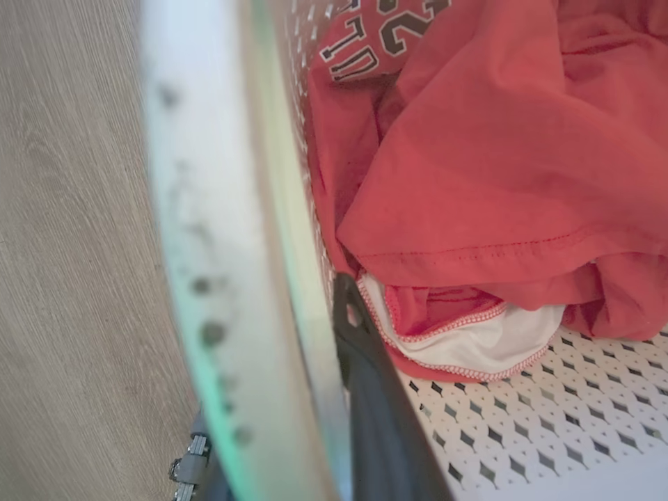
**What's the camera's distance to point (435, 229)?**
13.7 cm

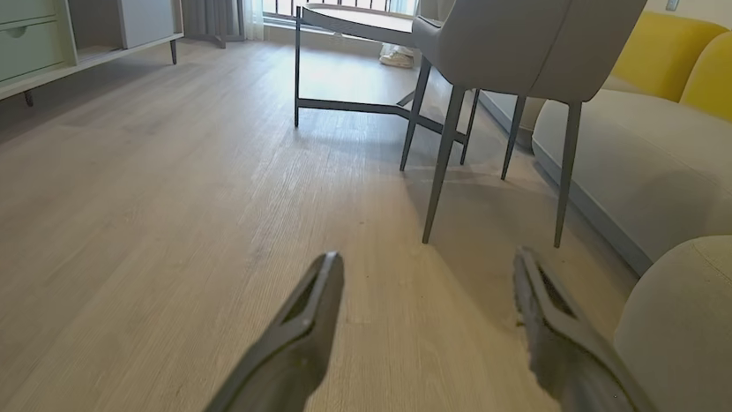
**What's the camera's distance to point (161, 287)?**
95.7 cm

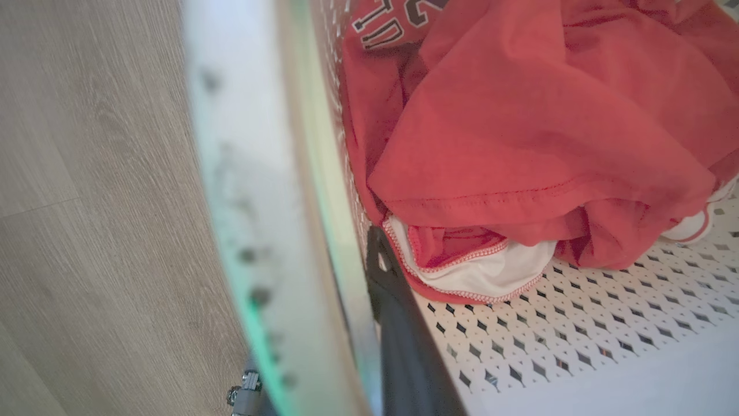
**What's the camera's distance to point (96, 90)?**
32.0 cm

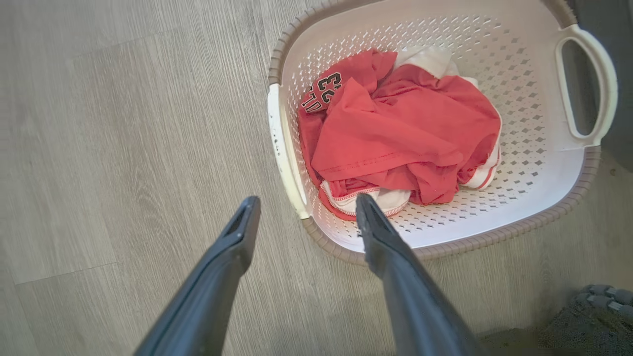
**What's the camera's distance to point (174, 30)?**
36.4 cm

